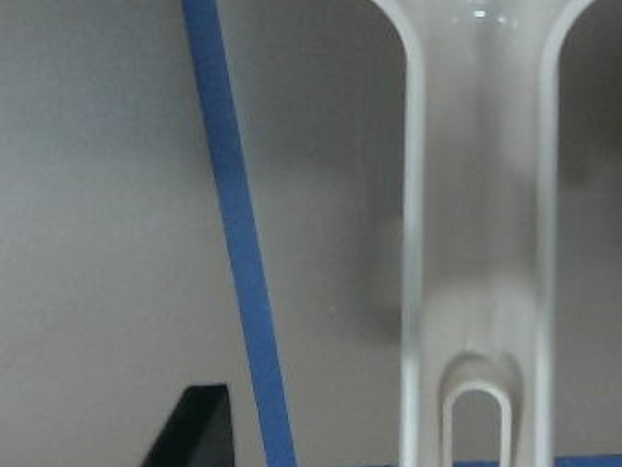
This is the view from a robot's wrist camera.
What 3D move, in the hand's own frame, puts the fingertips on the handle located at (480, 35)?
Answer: 0.002 meters left / 0.064 meters up / 0.031 meters forward
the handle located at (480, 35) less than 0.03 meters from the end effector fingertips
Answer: nope
